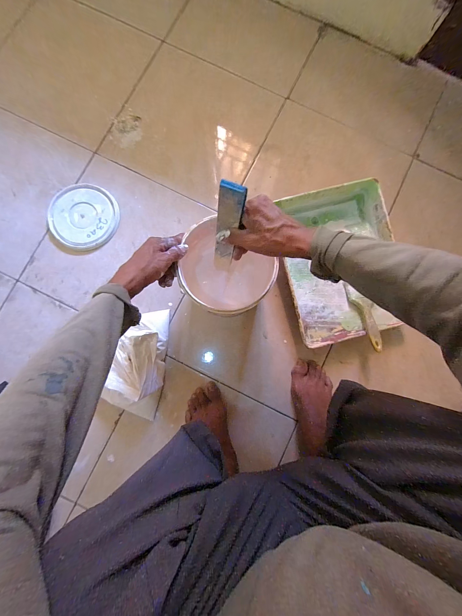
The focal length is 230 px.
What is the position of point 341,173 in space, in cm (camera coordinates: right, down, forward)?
(31.2, -38.2, 64.0)

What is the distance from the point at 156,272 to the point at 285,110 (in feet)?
2.148

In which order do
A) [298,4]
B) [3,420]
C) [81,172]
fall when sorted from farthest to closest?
[298,4] → [81,172] → [3,420]

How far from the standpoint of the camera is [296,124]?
0.646 meters

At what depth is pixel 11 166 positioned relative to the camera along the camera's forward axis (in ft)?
1.985

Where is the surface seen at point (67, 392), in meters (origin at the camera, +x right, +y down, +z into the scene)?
(-0.156, 0.081, 0.215)

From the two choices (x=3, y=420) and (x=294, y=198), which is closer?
(x=3, y=420)

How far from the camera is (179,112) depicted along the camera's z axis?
620mm

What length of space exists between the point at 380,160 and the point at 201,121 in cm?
52.0

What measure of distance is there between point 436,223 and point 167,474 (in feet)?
2.799

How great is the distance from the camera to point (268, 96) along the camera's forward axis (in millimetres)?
656

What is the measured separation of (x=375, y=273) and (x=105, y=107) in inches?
32.67

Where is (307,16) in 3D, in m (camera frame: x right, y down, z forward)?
(0.236, -0.903, 0.698)

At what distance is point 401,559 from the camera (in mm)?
180

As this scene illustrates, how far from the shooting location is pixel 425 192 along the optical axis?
0.638 m

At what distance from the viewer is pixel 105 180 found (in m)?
0.607

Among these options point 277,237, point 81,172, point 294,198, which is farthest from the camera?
point 81,172

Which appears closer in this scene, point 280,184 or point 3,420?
point 3,420

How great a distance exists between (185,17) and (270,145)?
457mm

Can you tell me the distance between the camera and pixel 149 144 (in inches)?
24.52

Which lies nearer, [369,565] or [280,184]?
[369,565]

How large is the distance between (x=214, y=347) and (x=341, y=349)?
32.2cm

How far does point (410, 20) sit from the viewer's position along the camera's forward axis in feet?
2.037
